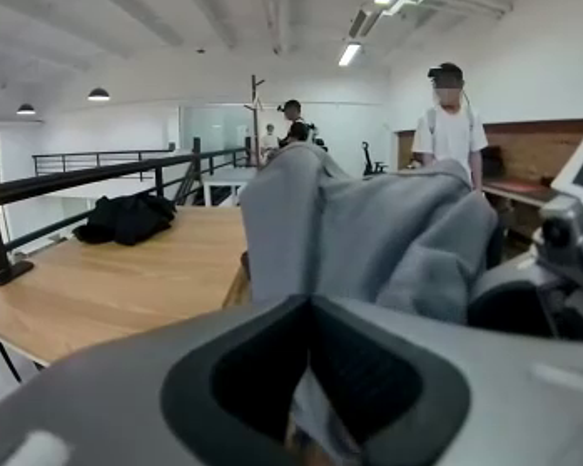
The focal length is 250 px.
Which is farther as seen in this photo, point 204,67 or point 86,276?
point 204,67

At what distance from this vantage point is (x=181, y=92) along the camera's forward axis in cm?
556.2

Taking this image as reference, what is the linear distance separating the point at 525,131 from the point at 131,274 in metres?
3.894

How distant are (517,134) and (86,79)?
992.1cm

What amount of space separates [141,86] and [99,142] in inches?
83.92

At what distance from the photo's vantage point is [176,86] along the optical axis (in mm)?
5487

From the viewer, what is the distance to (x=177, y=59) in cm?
519.1

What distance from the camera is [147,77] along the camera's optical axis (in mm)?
5372

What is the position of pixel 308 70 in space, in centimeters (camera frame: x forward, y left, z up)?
(523.9, -38.6, 388.9)

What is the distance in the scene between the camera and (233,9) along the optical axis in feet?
11.500

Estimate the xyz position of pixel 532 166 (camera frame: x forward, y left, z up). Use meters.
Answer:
(2.251, -2.914, 0.641)

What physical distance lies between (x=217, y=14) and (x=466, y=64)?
468.3 cm

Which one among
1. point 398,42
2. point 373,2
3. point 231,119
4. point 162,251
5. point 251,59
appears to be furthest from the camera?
point 231,119

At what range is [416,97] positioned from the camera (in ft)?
14.551

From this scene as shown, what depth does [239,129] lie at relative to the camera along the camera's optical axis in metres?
6.236

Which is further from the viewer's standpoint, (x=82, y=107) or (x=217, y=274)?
(x=82, y=107)

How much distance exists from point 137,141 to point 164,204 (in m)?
6.480

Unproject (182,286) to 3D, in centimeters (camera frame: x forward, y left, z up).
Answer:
(71.5, 31.0, -16.2)

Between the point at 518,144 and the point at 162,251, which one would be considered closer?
the point at 162,251

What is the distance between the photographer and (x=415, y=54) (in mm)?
4158

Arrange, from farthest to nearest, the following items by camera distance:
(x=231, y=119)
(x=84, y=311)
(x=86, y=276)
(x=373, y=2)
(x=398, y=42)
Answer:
(x=231, y=119), (x=398, y=42), (x=373, y=2), (x=86, y=276), (x=84, y=311)

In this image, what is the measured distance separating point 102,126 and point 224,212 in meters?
7.195

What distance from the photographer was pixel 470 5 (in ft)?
5.901
